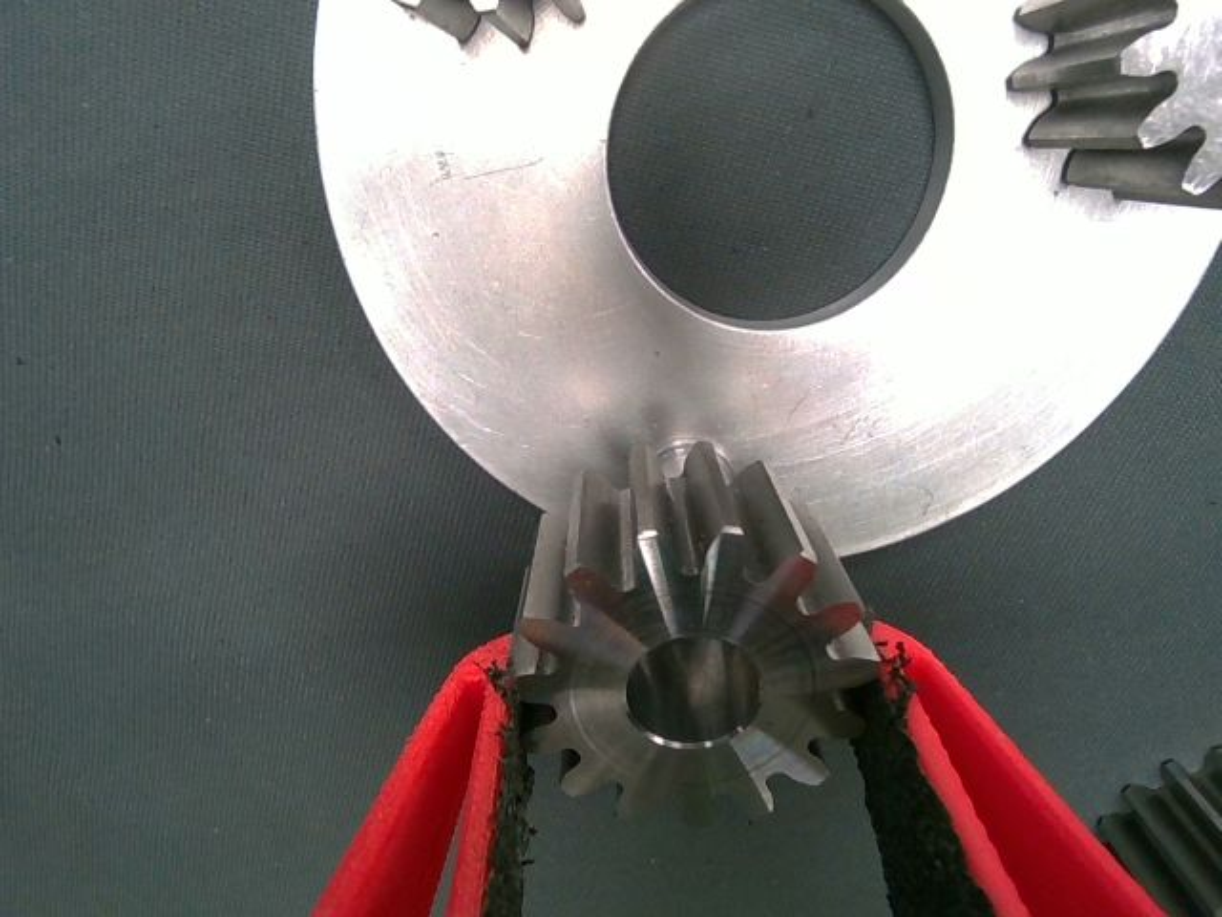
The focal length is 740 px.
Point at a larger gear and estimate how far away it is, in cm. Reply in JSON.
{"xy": [694, 640], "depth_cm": 8.3}
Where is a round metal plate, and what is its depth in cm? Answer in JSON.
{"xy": [898, 409], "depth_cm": 12.1}
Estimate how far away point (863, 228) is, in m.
0.12
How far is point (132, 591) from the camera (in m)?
0.14
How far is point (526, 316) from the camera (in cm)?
11.6
